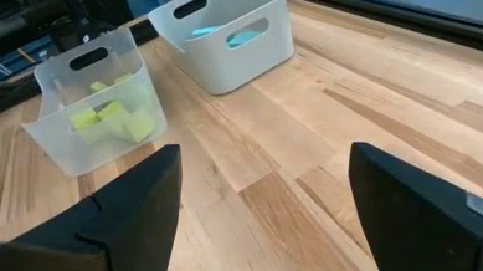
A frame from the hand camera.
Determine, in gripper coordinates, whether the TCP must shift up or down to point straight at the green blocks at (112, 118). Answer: down
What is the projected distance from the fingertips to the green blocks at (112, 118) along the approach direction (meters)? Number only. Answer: 0.289
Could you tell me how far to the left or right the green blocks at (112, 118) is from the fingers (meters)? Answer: left: 0.138
